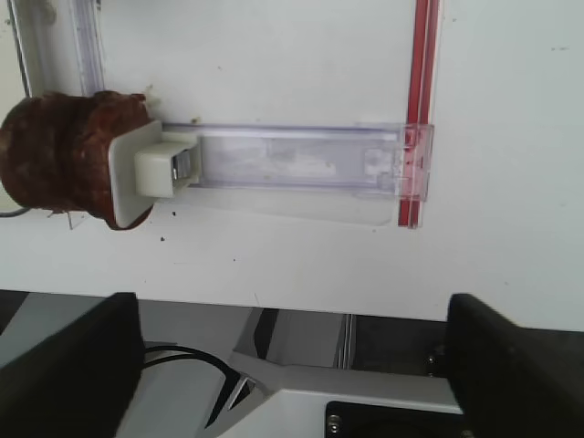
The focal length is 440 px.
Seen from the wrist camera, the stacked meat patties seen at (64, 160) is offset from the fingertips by 94 millimeters to the left.
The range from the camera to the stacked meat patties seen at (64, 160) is 185 millimeters.
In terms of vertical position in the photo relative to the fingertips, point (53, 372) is further down.
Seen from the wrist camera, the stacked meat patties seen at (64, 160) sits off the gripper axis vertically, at 24 millimeters up.
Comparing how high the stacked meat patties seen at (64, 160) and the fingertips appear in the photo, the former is higher.
